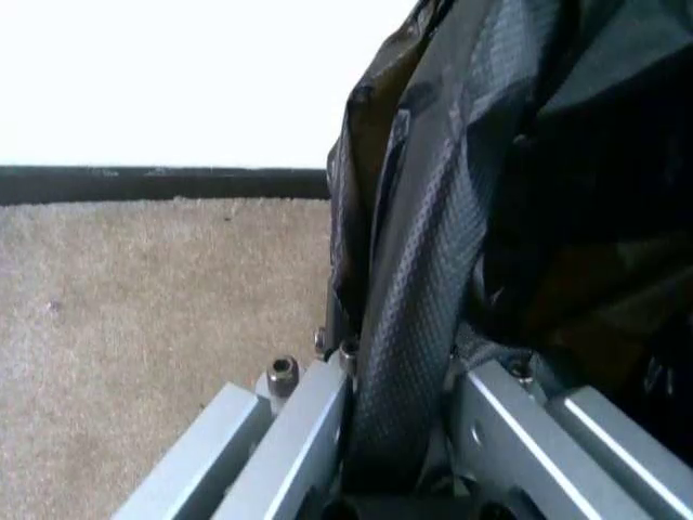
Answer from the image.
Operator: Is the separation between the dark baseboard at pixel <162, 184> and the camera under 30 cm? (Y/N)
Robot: N.
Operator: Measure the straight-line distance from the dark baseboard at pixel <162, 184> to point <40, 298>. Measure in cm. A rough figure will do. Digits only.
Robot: 19
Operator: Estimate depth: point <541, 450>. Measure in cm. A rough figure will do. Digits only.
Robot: 6
